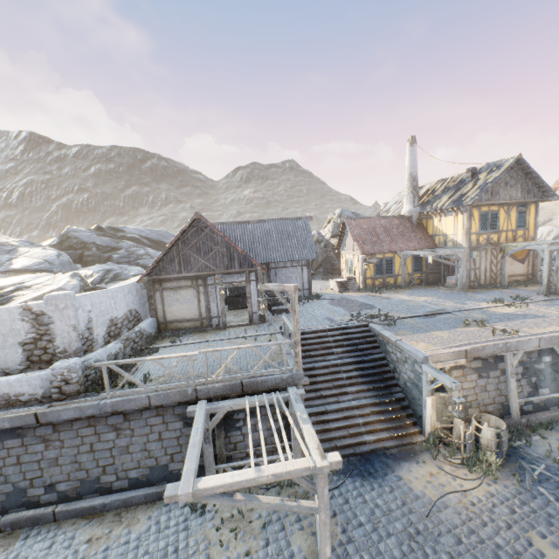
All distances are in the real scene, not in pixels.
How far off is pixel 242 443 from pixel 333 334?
6366 millimetres

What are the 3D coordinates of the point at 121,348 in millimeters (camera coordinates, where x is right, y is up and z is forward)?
(-6337, -2756, 11234)

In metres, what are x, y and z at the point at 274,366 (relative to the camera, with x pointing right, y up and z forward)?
(-0.16, -2.88, 9.27)

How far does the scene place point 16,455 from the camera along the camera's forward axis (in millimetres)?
8289

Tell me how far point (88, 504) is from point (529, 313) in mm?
19673

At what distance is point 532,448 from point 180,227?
7958 cm

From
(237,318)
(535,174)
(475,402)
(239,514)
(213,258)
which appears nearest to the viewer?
(239,514)

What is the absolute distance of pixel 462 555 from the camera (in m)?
6.71

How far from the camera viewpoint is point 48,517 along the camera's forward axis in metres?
8.18

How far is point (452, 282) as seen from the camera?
23.0 meters

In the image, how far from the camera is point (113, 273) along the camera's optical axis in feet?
74.8

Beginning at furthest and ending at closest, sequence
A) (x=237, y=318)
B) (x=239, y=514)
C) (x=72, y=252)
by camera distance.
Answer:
(x=72, y=252) > (x=237, y=318) > (x=239, y=514)

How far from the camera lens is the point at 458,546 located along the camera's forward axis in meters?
6.90

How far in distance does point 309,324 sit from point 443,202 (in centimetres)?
1524

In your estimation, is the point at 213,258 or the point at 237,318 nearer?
the point at 213,258

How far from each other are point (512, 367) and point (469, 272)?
1092 cm

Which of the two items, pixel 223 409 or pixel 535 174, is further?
pixel 535 174

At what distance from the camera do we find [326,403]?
1115cm

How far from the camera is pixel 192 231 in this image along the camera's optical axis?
13.8 metres

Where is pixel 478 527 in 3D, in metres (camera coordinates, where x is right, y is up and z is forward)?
(5.19, -6.47, 7.30)

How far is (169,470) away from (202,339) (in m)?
5.58

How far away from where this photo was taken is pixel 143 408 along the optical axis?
8.86 m

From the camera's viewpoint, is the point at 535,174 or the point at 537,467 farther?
the point at 535,174
